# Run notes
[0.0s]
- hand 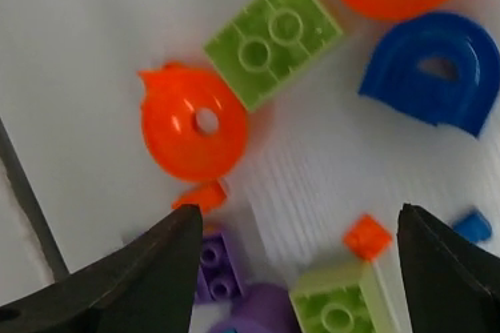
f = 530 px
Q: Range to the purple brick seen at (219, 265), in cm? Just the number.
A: 22.6
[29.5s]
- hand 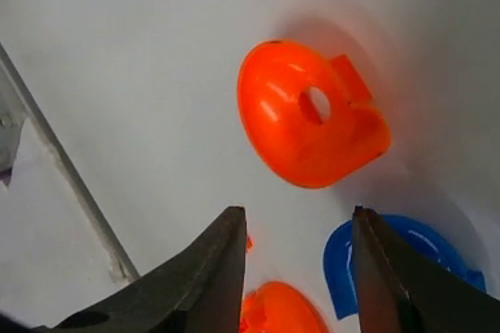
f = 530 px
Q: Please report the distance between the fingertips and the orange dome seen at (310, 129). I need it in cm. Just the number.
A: 3.0
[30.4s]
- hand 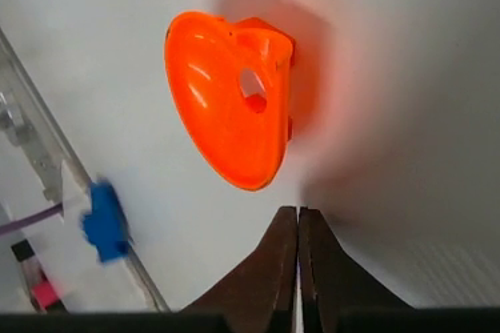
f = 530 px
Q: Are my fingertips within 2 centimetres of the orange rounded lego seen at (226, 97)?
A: no
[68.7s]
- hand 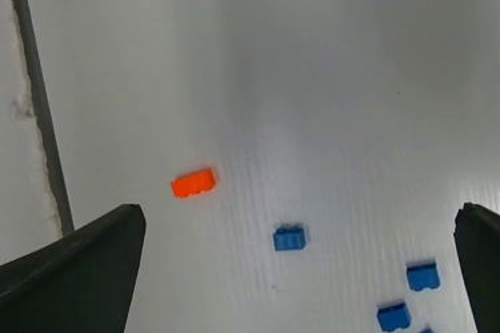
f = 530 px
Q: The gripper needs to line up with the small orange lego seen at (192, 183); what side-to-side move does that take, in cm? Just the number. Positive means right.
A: -6.1
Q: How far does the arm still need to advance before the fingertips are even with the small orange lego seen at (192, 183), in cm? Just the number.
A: 9.5
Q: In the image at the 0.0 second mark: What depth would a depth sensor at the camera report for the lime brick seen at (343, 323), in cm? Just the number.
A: 21.3
